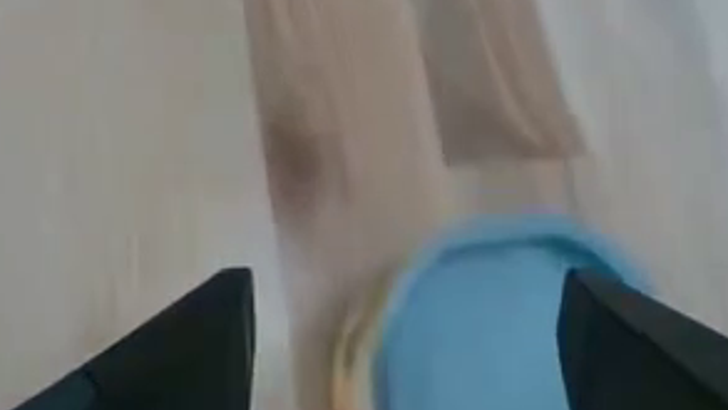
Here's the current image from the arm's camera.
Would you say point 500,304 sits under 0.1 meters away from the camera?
no
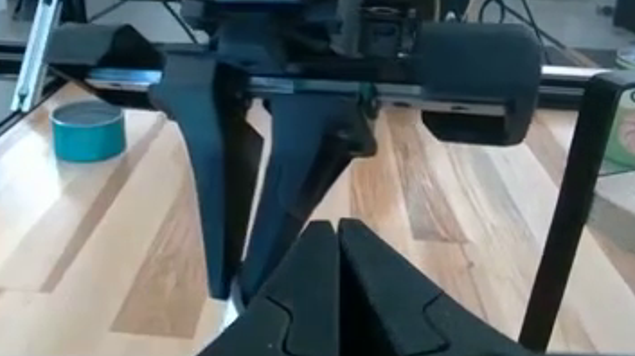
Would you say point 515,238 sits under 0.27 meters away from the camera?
no
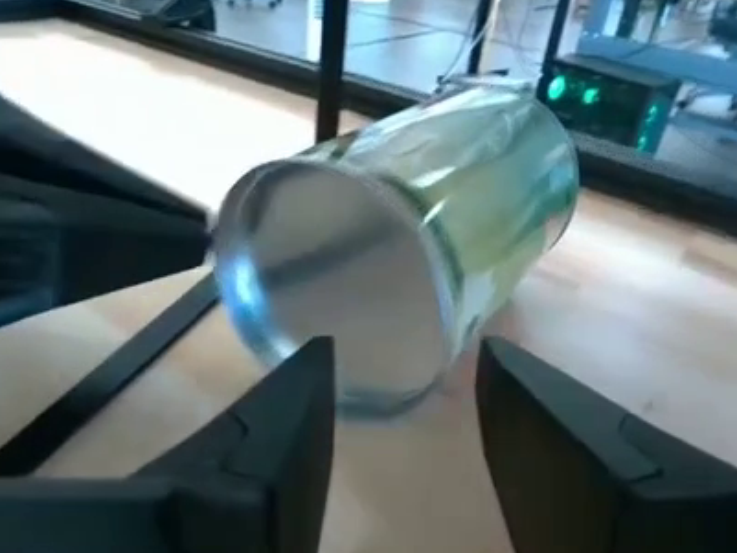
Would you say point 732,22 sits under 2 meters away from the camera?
no
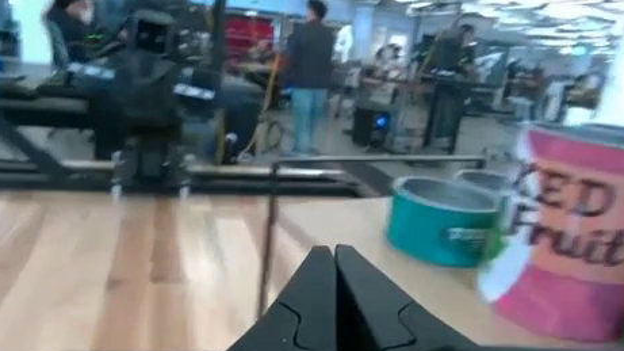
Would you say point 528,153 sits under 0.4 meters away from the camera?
yes
